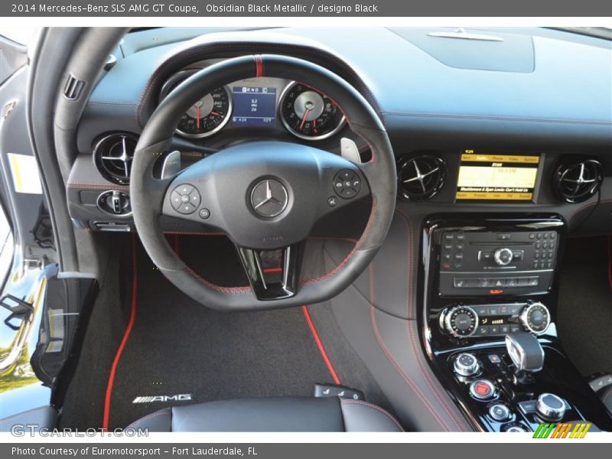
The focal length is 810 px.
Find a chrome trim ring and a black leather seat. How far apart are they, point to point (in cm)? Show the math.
Chrome trim ring: pixel (298, 134), depth ≈ 133.0 cm
Black leather seat: pixel (272, 415), depth ≈ 123.2 cm
Offset across the image ≈ 44.3 cm
Depth offset = 133.0 - 123.2 = 9.8 cm
Total distance = √(offset across the image² + depth offset²) = √(44.3² + 9.8²) = 45.4 cm
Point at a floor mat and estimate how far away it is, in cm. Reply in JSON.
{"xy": [208, 352], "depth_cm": 170.2}
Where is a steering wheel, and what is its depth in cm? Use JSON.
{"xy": [263, 190], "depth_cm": 114.0}
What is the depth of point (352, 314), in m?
1.66
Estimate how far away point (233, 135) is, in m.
1.32
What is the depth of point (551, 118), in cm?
139.8
